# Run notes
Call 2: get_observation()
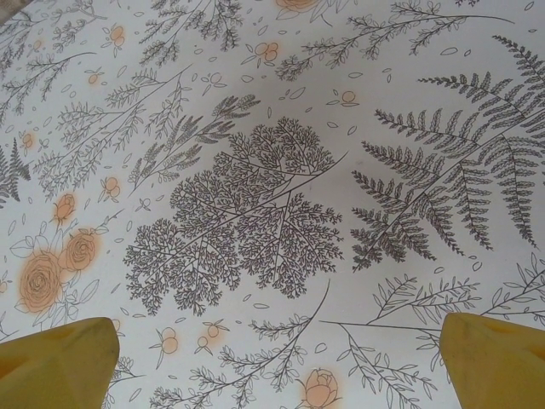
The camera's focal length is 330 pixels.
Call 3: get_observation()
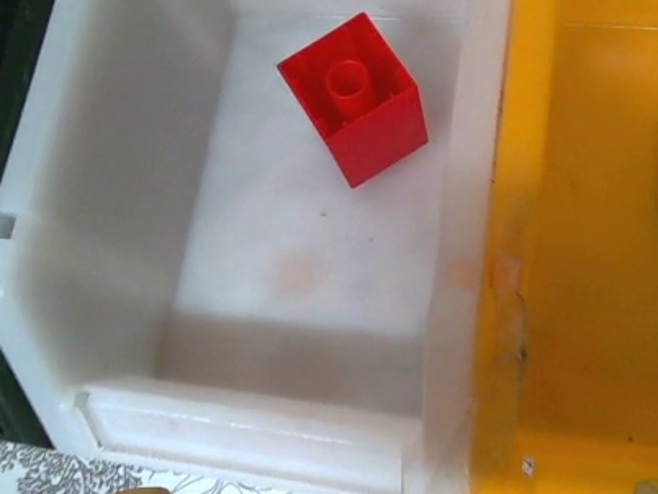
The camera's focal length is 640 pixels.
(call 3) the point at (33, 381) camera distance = 0.176 metres
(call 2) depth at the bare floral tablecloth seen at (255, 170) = 0.206 metres
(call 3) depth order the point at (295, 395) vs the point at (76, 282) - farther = the point at (295, 395)
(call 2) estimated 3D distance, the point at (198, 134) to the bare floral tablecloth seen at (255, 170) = 0.052 metres
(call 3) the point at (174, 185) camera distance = 0.223 metres
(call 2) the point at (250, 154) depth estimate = 0.210 metres
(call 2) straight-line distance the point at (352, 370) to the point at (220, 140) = 0.155 metres
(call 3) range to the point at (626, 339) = 0.189 metres
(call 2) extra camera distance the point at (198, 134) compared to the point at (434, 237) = 0.059 metres
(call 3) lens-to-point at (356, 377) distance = 0.209 metres
